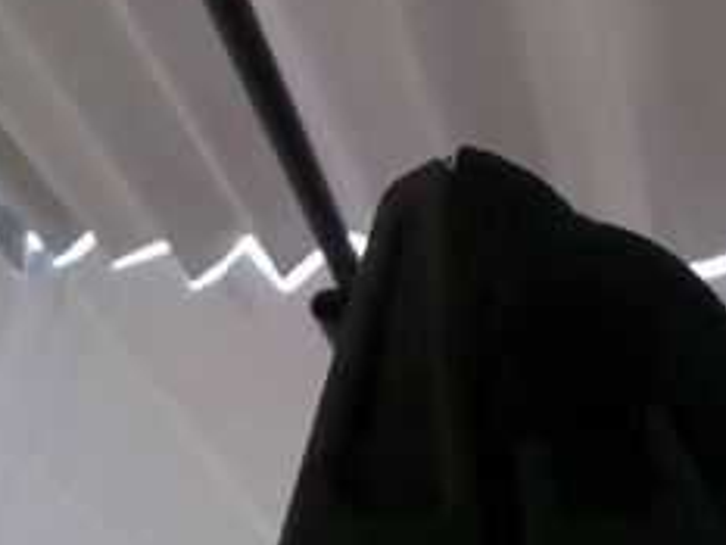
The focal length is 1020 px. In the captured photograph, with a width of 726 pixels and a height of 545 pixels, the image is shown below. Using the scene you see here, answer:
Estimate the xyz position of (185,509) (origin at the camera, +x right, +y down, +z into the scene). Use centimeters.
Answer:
(-25.6, 34.2, 148.3)

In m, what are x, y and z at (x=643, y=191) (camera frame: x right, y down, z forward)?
(0.374, -0.108, 1.347)

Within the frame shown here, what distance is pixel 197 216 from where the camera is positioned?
1.63m

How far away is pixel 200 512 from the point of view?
1.47 metres

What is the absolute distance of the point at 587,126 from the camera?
4.187 ft

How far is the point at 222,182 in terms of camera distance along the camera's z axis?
1536 millimetres

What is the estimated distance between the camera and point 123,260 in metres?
1.78

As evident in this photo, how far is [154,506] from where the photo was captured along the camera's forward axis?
1.50 m

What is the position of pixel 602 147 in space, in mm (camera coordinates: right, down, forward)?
(311, -161, 1304)

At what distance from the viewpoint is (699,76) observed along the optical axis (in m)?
1.16

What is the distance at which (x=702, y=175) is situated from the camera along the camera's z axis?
1.29 metres

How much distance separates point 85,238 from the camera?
5.942 feet
